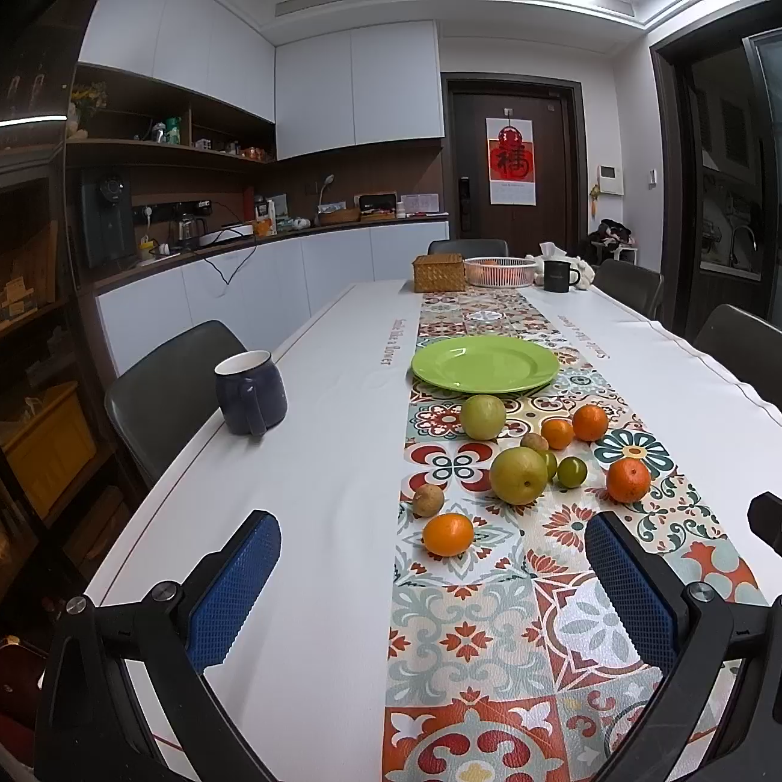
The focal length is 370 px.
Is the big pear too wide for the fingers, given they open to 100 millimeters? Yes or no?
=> no
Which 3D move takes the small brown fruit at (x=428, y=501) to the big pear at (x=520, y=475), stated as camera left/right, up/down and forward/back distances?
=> 73 millimeters to the right, then 22 millimeters up, then 5 millimeters back
